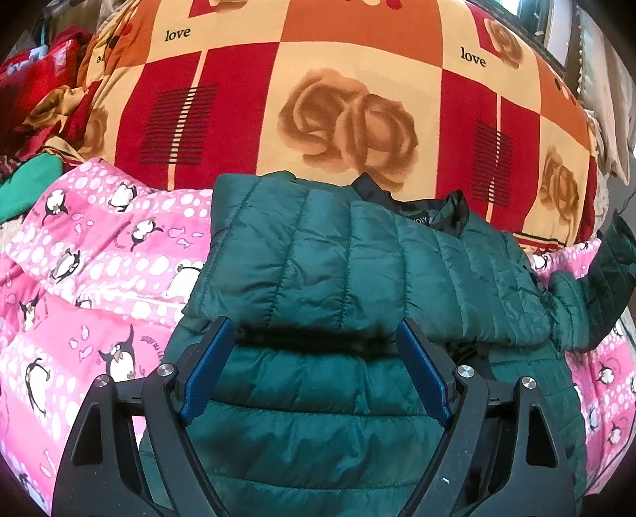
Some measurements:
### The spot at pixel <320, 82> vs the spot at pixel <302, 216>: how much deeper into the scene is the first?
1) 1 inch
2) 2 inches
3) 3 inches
3

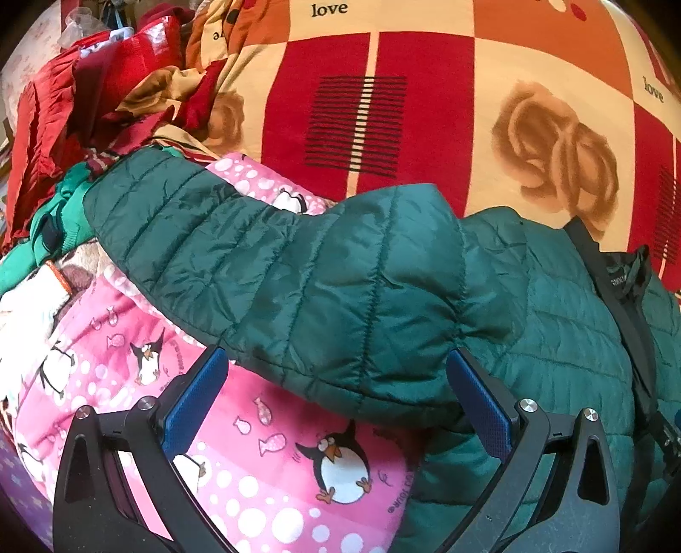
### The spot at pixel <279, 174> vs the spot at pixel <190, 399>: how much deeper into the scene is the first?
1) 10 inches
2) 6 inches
1

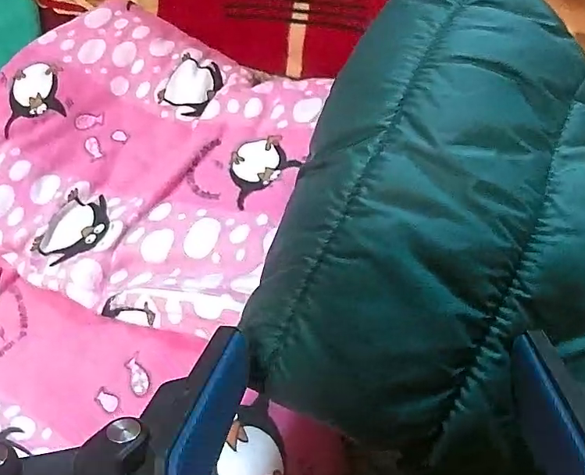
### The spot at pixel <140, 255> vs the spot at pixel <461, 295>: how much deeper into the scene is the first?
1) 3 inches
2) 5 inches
2

